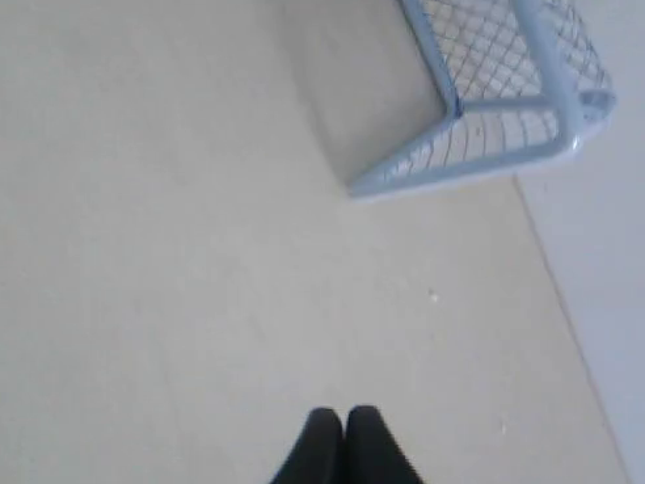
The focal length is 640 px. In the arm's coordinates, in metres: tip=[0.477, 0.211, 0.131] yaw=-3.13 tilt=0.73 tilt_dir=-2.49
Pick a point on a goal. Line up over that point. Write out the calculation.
Goal: at (463, 168)
Going straight down, the gripper lands at: (113, 384)
Gap right in the image ≈ 0.099 m
Gap up in the image ≈ 0.080 m
Image right, in the arm's axes = (cos(yaw), sin(yaw)) = (cos(-3.13), sin(-3.13)) = (-1.000, -0.012)
Image up, in the arm's axes = (-sin(yaw), cos(yaw)) = (0.012, -1.000)
Move = gap right × image right + gap up × image up = 0.099 × (-1.000, -0.012) + 0.080 × (0.012, -1.000) = (-0.098, -0.081) m
Target = tip + move = (0.477, 0.211) + (-0.098, -0.081) = (0.379, 0.130) m
Distance to move = √((-0.098)² + (-0.081)²) = 0.127 m
Lined up before the move (within 0.02 m)? 0.127 ≥ 0.02, so no
